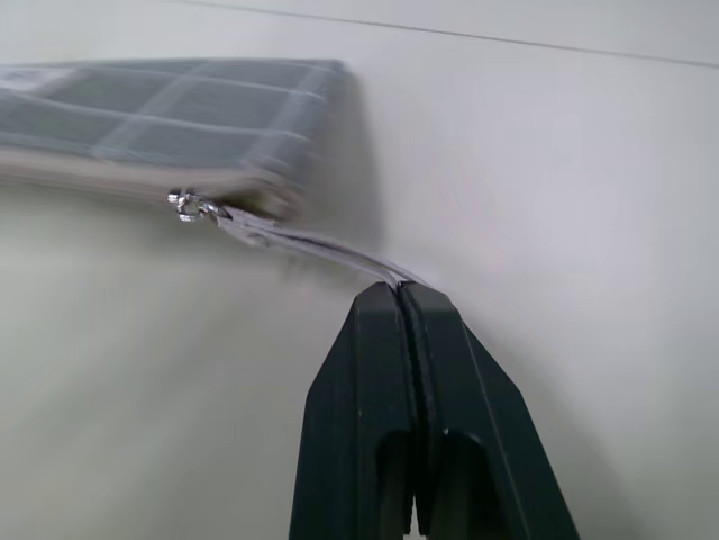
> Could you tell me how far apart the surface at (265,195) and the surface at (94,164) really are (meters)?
Straight line: 0.050 meters.
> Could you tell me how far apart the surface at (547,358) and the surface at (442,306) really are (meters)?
Straight line: 0.052 meters.
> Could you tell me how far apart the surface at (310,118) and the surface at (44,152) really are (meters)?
Straight line: 0.081 meters.
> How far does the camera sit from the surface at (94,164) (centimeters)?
Around 11.9 centimeters.
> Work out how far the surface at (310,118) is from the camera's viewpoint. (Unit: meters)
I'd estimate 0.154 meters.
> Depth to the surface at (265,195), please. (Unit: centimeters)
11.0 centimeters, roughly.
